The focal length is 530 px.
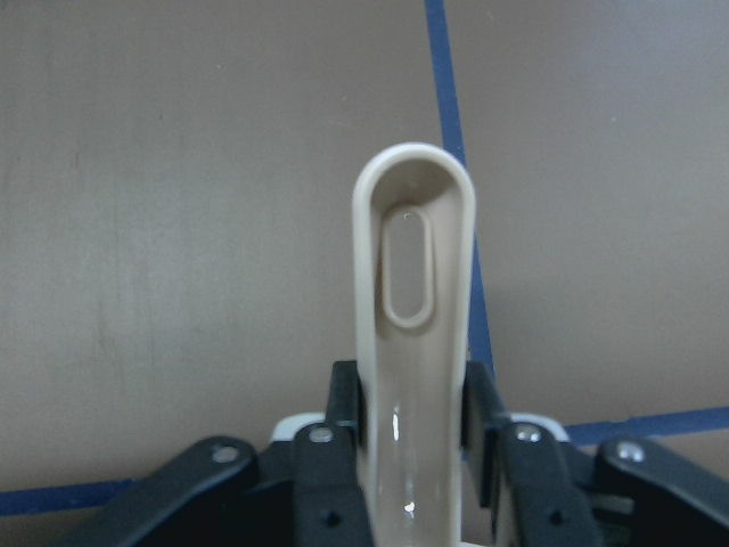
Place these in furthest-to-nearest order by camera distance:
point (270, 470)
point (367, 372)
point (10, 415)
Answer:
point (10, 415) > point (367, 372) > point (270, 470)

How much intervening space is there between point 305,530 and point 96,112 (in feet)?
0.818

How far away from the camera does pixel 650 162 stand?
0.865 ft

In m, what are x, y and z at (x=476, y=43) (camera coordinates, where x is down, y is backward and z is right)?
(-0.119, -0.274, 0.056)

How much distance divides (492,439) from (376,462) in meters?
0.057

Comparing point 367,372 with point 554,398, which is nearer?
point 367,372

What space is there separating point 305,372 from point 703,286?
0.192m

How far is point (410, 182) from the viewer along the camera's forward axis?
0.150 metres

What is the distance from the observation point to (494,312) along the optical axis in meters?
0.245

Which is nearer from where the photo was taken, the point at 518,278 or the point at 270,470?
the point at 270,470

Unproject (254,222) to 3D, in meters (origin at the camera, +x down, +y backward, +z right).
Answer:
(-0.023, -0.250, -0.055)

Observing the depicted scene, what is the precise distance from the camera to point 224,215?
0.822 ft

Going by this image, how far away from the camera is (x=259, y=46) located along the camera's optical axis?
270 mm

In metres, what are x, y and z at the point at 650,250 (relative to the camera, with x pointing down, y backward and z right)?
(-0.011, -0.254, 0.136)

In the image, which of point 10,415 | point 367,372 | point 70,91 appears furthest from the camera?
point 70,91

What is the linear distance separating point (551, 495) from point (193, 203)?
0.697ft

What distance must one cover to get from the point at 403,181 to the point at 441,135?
4.93 inches

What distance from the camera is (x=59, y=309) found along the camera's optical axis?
9.40 inches

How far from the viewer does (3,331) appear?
0.236 m

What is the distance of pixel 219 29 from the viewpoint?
271mm

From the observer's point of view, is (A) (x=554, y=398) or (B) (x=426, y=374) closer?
(B) (x=426, y=374)

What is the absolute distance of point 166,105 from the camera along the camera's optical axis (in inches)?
10.30

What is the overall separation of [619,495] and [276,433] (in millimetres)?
71
